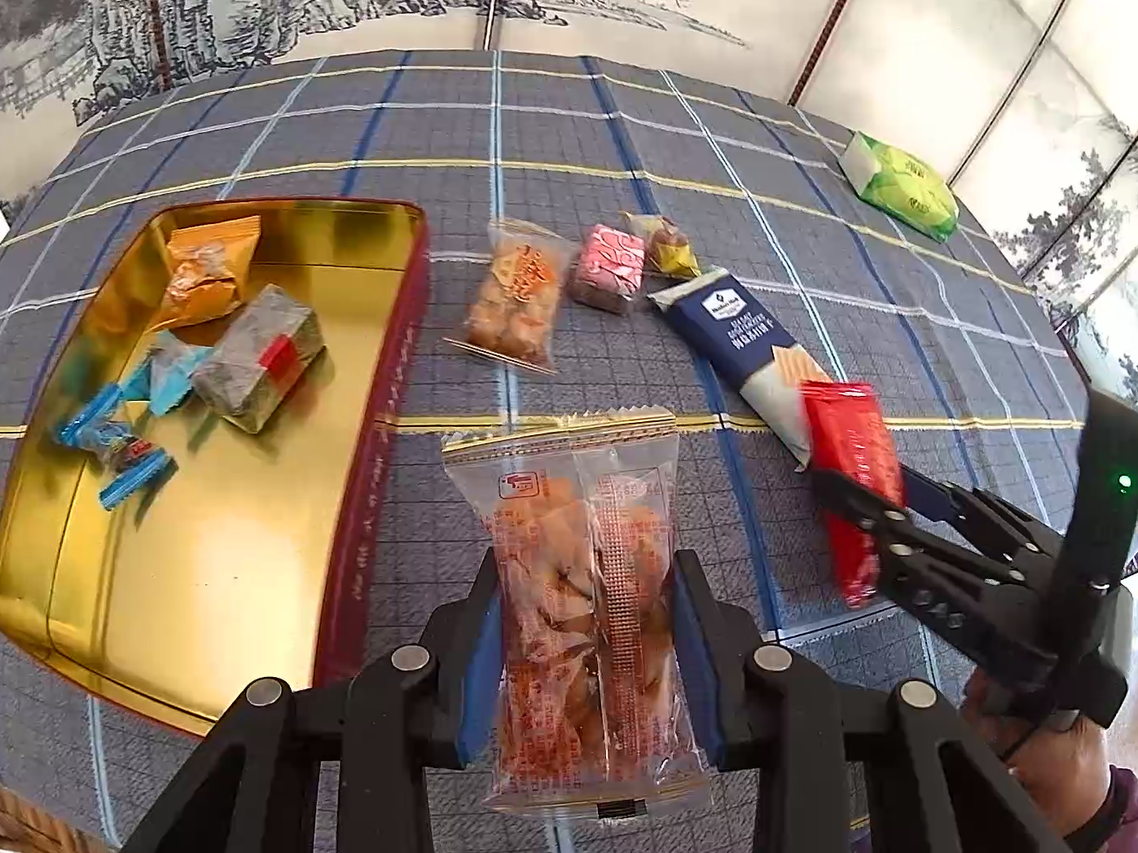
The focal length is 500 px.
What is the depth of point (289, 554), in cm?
17.3
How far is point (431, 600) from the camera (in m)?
0.179
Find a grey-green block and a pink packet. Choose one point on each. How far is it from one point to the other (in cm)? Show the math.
Grey-green block: at (263, 359), depth ≈ 18.0 cm
Pink packet: at (609, 270), depth ≈ 25.3 cm
Gap across the image ≈ 16.0 cm
Depth gap = 25.3 - 18.0 = 7.3 cm
Straight-line distance = √(gap across the image² + depth gap²) = √(16.0² + 7.3²) = 17.6 cm
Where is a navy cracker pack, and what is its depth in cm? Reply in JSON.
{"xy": [748, 347], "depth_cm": 25.8}
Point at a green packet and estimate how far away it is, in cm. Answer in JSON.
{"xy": [902, 184], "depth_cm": 41.3}
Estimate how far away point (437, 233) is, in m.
0.274
